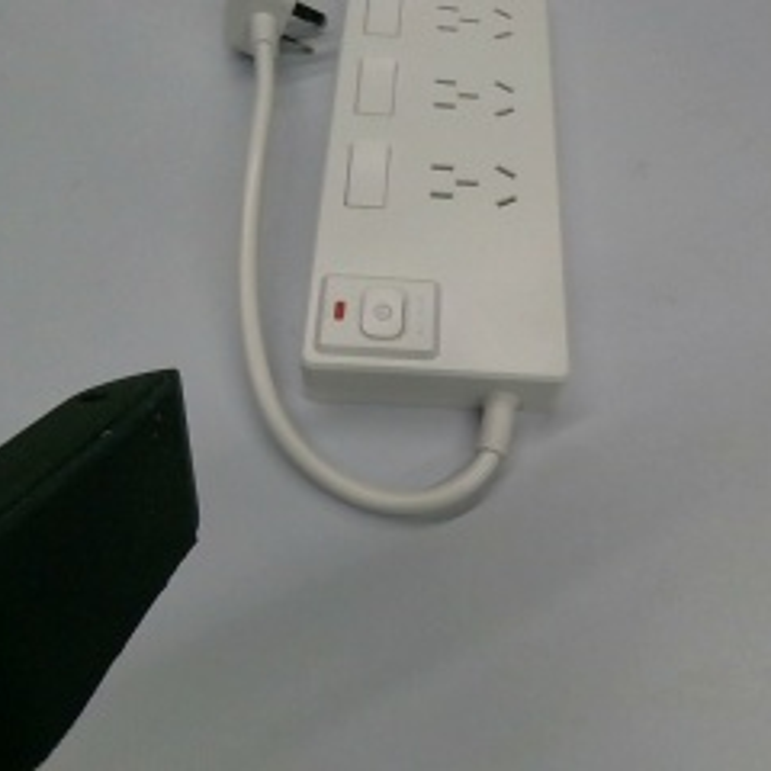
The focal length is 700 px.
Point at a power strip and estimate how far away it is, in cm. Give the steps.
Location: (435, 322)
Edges: (322, 203), (557, 203)
Size in the image = 557 - 322 = 235 px
Actual size ≈ 8.2 cm
Distance from the camera = focal length × actual size / size in the image = 700 × 8.2 / 235 = 24.4 cm
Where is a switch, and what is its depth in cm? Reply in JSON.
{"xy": [377, 69], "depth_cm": 26.9}
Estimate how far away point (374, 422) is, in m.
0.23
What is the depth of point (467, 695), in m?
0.20
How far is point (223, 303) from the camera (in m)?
0.25
